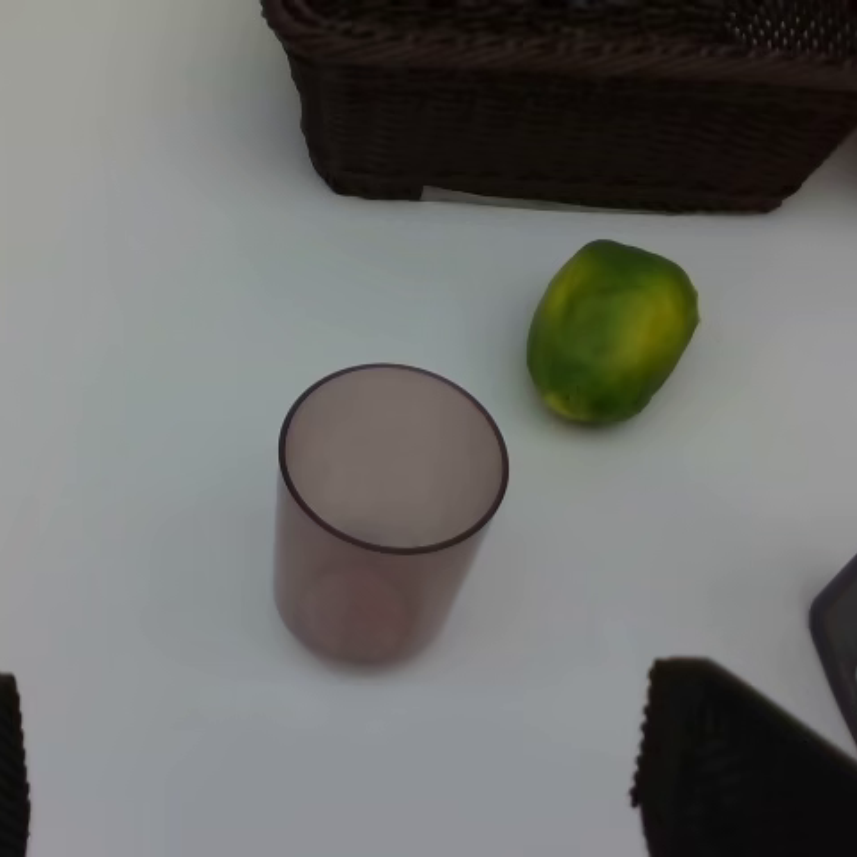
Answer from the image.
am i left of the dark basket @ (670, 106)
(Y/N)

Y

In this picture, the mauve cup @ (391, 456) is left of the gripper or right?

right

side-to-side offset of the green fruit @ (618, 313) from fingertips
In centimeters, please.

right: 12.2 centimeters

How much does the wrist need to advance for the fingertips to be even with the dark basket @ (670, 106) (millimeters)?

394 millimeters

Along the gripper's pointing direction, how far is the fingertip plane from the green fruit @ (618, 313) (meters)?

0.311 meters

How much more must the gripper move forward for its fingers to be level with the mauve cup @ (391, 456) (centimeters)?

23.6 centimeters

